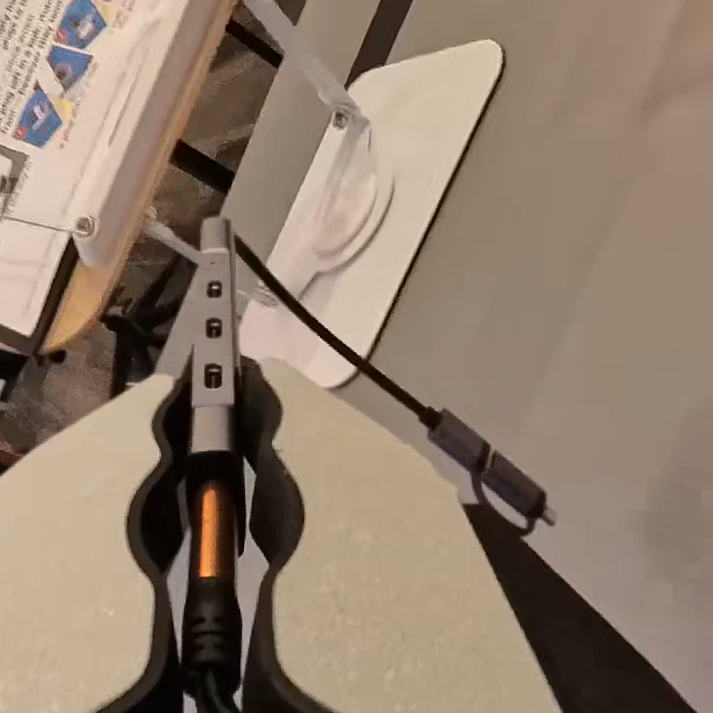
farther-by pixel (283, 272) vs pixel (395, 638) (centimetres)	48.6
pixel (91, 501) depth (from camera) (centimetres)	8.8
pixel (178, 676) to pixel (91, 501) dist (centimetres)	2.5
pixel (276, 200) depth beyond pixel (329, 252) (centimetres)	11.8
